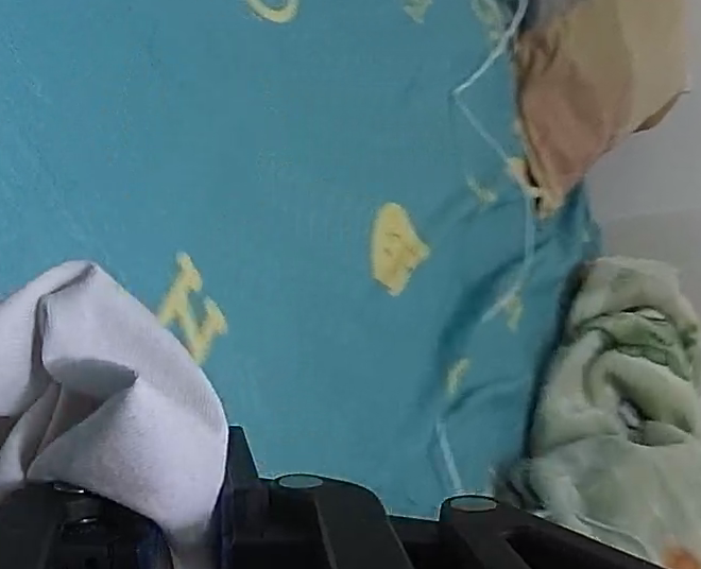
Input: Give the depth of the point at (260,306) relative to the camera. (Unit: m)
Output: 0.371 meters
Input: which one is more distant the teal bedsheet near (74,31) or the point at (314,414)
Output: the point at (314,414)
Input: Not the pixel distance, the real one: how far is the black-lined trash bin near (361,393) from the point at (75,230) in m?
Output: No black-lined trash bin in view, so I can't say.
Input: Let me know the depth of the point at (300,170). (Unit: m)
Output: 0.414 meters
